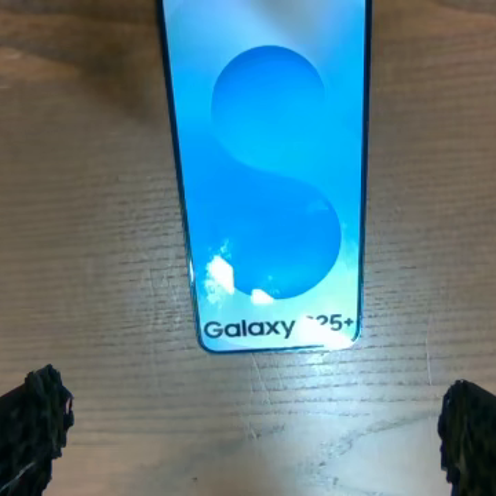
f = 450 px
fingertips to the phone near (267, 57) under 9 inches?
yes

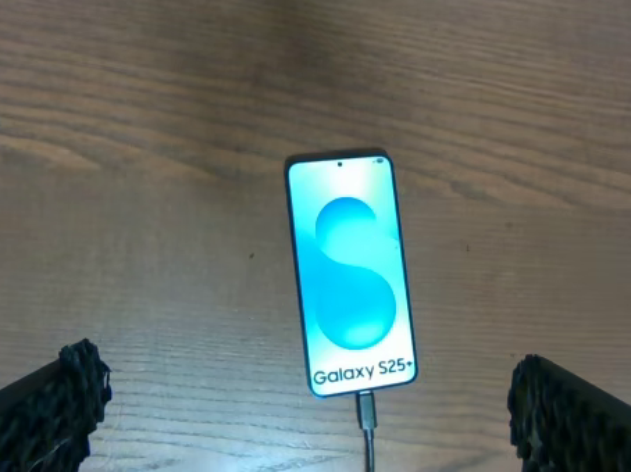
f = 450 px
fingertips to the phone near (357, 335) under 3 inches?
no

